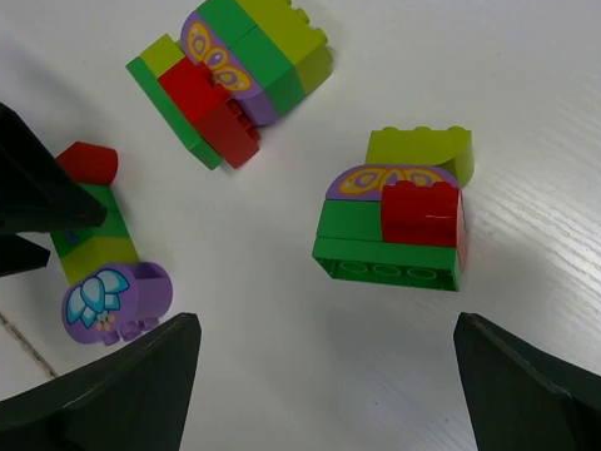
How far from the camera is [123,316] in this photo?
292mm

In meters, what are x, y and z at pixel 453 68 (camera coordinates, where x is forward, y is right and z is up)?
(0.252, 0.079, 0.080)

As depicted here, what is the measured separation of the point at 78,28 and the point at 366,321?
283 millimetres

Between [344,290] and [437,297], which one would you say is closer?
[437,297]

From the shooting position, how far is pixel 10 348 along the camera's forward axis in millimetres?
365

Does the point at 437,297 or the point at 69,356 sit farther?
the point at 69,356

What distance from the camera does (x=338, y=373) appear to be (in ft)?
0.88

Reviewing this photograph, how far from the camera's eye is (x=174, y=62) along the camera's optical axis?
0.27 meters

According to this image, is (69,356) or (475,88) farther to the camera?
(69,356)

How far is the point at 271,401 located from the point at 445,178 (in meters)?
0.16

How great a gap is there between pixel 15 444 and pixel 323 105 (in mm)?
241

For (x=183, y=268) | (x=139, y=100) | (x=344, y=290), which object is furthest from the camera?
(x=139, y=100)

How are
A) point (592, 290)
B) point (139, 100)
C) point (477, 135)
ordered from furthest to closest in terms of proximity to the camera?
point (139, 100) → point (477, 135) → point (592, 290)

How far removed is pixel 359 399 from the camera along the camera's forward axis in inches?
10.28

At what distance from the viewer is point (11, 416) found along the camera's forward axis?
7.6cm

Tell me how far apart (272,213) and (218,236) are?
3.8 cm

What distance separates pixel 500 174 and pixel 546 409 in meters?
0.18

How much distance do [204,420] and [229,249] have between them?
10.6cm

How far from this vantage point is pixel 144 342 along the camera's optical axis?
0.12 m

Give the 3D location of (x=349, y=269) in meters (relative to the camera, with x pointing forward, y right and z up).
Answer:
(0.230, 0.023, -0.021)

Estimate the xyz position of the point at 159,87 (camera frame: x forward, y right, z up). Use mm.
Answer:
(263, -72, 71)

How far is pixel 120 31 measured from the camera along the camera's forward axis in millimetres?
343

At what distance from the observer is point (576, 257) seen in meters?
0.22
